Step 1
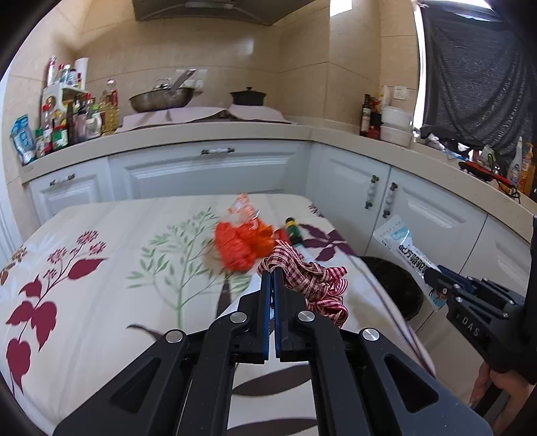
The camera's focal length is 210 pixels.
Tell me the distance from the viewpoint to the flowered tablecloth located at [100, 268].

roughly 23.2 cm

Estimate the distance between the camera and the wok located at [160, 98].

roughly 62.6 cm

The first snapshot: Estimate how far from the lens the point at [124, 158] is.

roughly 52.2 cm

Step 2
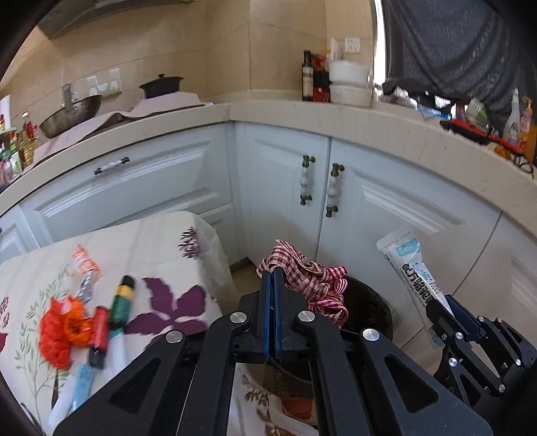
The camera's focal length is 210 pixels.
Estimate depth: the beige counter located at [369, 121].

roughly 26.2 cm

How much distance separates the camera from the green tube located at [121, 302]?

roughly 16.8 cm

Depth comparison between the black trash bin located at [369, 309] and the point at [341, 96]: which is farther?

the point at [341, 96]

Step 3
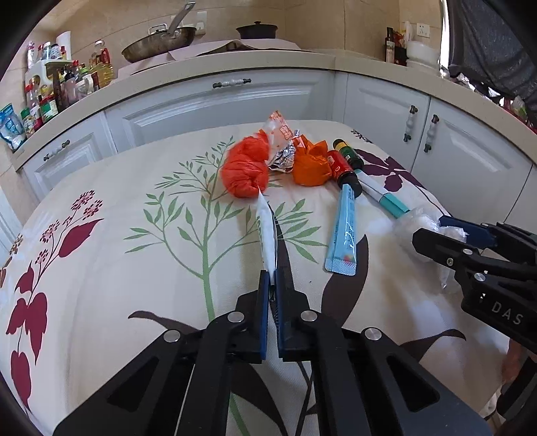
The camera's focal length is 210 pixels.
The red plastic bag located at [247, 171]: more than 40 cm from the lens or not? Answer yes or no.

no

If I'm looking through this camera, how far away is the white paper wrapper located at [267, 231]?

roughly 14.2 cm

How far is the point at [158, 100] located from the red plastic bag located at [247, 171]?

roughly 50.5 cm

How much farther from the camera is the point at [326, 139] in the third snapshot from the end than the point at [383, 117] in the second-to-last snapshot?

50.8 cm

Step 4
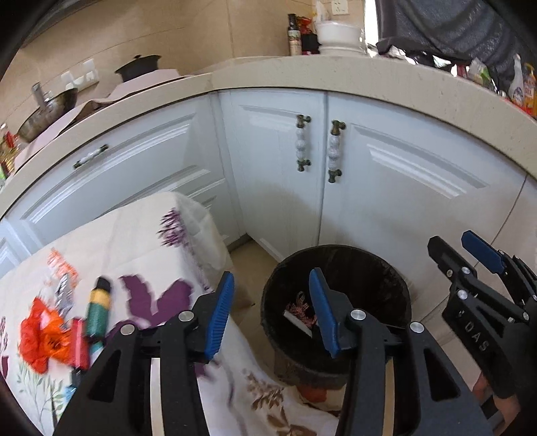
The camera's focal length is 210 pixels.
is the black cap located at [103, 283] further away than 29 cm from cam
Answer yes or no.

no

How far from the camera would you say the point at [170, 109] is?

roughly 47.0 cm

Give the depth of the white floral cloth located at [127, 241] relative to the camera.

roughly 21.9 cm

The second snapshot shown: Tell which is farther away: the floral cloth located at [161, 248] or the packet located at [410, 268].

the floral cloth

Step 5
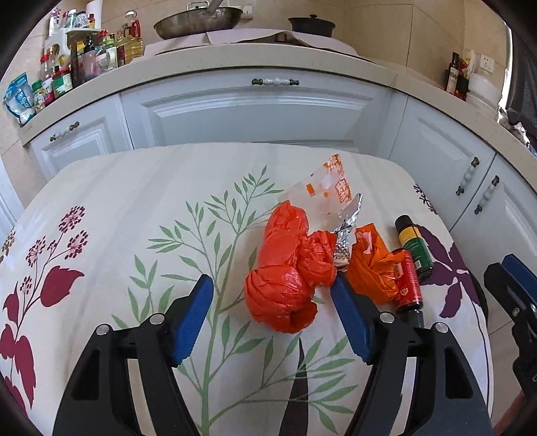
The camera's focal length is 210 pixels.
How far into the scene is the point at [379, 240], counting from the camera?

roughly 13.6 cm

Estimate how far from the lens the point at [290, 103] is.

roughly 48.2 cm

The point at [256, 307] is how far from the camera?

roughly 10.8 cm

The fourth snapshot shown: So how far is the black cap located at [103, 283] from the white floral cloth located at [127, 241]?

roughly 7.8 cm

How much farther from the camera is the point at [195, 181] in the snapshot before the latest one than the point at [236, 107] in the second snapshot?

10.4 cm

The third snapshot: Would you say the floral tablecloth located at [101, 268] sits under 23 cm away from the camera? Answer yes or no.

yes

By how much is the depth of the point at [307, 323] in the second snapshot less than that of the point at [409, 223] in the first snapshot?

45.8 cm

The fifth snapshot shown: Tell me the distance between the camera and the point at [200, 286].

roughly 10.3 cm

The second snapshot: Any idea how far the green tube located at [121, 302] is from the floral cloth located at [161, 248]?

roughly 11.7 cm

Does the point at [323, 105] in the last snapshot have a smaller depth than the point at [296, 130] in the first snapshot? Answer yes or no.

yes

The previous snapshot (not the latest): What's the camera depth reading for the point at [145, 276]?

roughly 17.8 cm

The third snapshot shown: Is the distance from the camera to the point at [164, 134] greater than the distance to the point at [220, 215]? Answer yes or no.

yes

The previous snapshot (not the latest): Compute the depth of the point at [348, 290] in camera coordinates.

roughly 43.7 cm

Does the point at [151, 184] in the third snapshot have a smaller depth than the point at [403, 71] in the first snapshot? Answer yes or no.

yes

